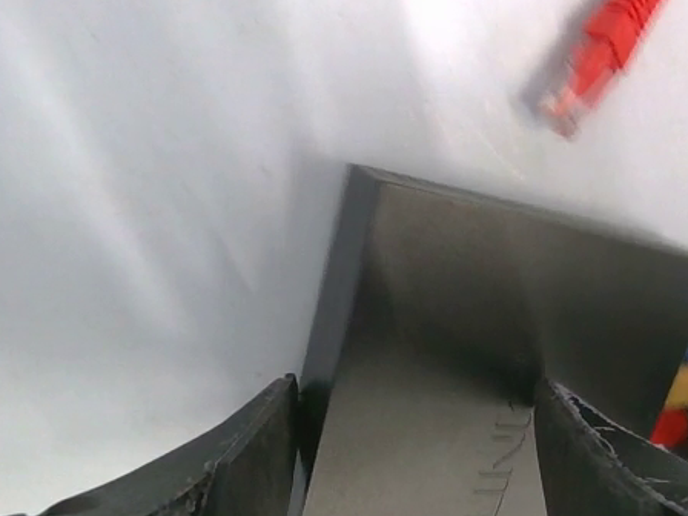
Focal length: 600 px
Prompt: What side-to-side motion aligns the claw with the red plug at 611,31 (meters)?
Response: 0.045 m right

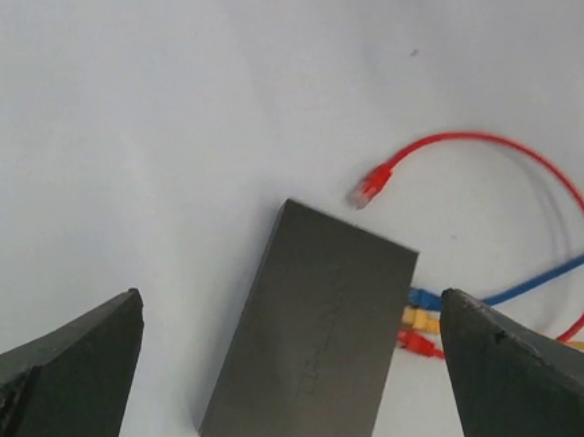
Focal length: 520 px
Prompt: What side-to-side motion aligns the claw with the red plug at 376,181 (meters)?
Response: 0.061 m right

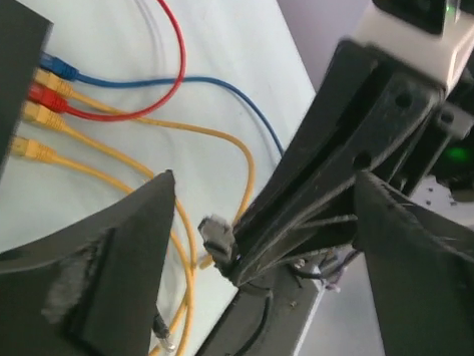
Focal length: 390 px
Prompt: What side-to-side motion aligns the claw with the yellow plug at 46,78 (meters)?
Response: 0.168 m left

